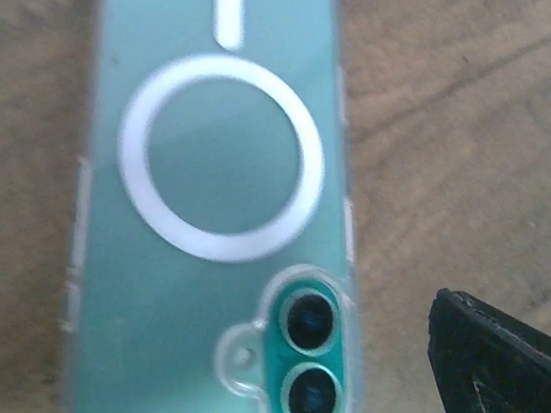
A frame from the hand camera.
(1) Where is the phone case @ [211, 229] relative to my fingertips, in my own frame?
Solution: right by 0.0cm, up by 0.3cm and forward by 2.8cm
